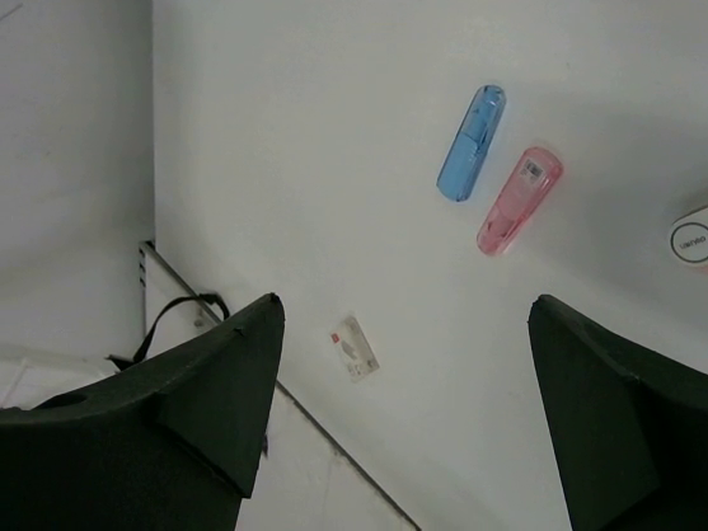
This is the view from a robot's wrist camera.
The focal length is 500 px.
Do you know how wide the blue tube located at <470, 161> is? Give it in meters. 0.026 m
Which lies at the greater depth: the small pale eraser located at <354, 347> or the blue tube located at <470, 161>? the small pale eraser
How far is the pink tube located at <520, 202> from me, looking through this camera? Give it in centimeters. 32.8 cm
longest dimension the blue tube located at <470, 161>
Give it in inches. 3.4 in
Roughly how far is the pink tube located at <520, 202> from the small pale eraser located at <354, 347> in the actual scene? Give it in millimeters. 234 mm
